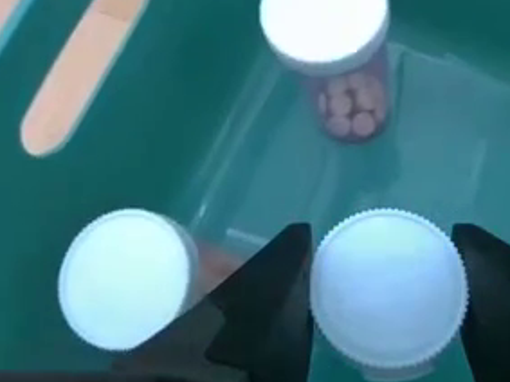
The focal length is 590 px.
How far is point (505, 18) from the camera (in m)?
0.157
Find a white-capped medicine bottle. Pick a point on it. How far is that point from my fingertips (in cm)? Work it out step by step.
Where the fingertips would meet: pixel (386, 253), depth ≈ 11.0 cm
White-capped medicine bottle: pixel (386, 285), depth ≈ 9.3 cm
Forward = object depth - fingertip depth = 9.3 - 11.0 = -1.7 cm
Right of the fingertips ≈ -0.1 cm
Down from the fingertips ≈ 0.2 cm
Distance = sqrt(forward^2 + right^2 + down^2) = sqrt((-1.7)^2 + (-0.1)^2 + 0.2^2) = 1.7 cm
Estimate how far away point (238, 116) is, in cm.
17.8
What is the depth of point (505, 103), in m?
0.172
